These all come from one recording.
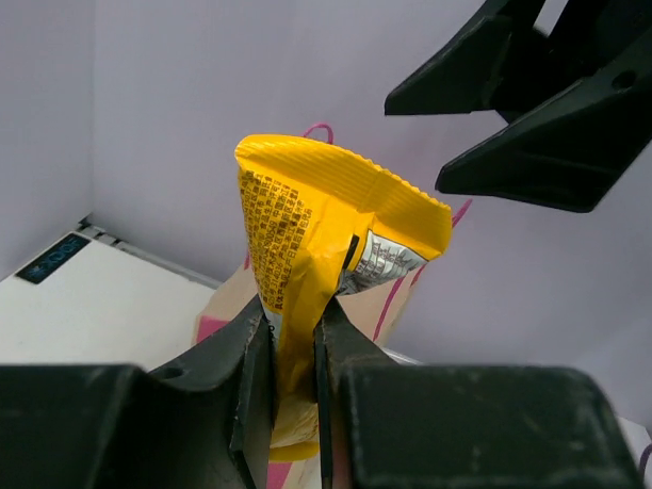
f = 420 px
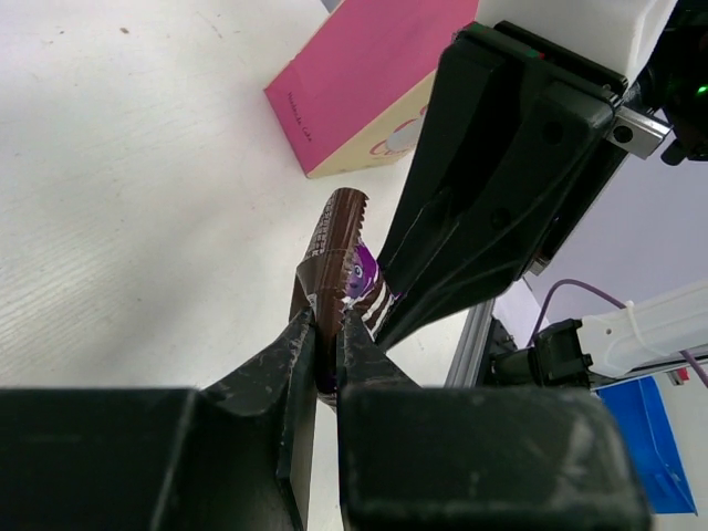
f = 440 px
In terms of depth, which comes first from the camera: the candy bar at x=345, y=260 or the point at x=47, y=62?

candy bar at x=345, y=260

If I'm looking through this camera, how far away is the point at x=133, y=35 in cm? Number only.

36.9

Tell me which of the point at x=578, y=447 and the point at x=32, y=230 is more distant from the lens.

point at x=32, y=230

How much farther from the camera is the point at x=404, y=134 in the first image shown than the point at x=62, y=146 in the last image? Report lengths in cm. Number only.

22.1

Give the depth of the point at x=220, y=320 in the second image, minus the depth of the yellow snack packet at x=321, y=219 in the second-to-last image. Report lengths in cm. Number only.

22.1

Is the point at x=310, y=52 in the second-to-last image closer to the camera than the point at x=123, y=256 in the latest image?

no

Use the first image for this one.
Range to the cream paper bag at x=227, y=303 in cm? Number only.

26.6

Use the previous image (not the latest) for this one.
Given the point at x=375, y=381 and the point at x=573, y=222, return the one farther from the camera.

point at x=573, y=222

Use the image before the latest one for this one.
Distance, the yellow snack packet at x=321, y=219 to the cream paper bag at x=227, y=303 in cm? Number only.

17.3

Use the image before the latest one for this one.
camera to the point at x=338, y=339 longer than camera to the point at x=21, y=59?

no

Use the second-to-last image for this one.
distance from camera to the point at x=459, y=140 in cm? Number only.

50.4

